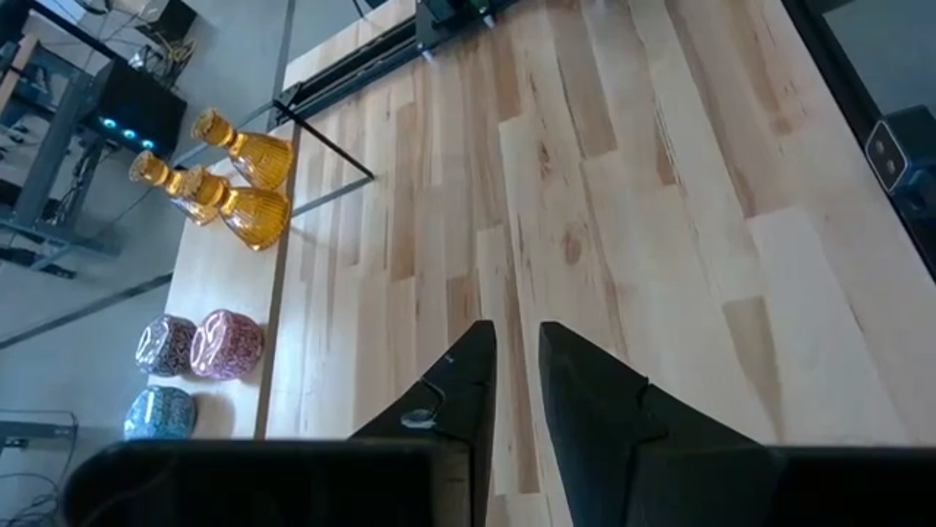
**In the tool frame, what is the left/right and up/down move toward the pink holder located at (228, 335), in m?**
Move the gripper 0.225 meters to the left and 0.142 meters down.

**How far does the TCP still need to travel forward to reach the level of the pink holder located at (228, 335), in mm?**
Roughly 273 millimeters ahead of the tips.

